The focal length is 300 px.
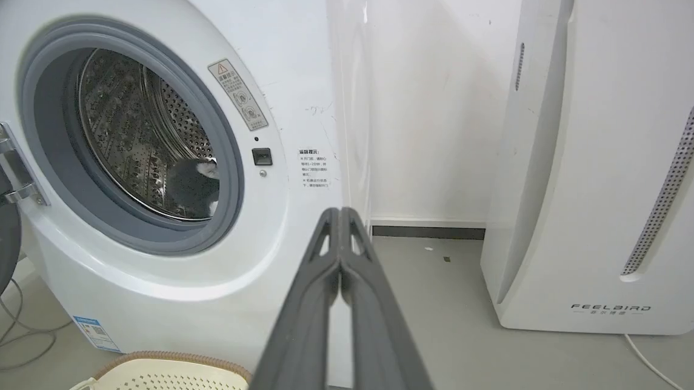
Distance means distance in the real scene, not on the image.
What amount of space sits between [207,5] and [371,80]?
562 millimetres

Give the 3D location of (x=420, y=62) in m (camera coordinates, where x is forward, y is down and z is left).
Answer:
(0.753, -0.330, -0.183)

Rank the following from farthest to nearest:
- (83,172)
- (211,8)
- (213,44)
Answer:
1. (83,172)
2. (213,44)
3. (211,8)

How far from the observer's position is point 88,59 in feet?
1.358

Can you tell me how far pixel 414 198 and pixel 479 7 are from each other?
508mm

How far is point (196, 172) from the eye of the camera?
547 mm

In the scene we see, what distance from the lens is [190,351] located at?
1.868ft

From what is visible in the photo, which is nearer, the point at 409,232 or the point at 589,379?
the point at 589,379

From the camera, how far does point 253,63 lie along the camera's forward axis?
29.4cm

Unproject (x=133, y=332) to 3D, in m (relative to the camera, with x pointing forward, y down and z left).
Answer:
(0.569, 0.278, 0.432)

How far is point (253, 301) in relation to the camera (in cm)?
46.0

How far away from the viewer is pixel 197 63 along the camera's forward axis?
0.320 meters

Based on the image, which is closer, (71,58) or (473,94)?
(71,58)

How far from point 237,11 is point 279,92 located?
0.080 m

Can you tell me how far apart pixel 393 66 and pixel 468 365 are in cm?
70.4

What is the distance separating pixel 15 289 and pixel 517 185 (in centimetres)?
144.6

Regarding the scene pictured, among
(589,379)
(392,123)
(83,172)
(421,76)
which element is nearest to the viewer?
(83,172)

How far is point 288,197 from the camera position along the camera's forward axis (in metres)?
0.362

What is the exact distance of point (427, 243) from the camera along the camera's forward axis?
953 mm

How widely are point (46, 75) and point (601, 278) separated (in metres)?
0.928

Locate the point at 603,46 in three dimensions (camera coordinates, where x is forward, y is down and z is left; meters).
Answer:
(0.381, -0.189, -0.327)

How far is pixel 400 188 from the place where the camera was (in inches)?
36.13

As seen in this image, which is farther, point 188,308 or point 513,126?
point 513,126
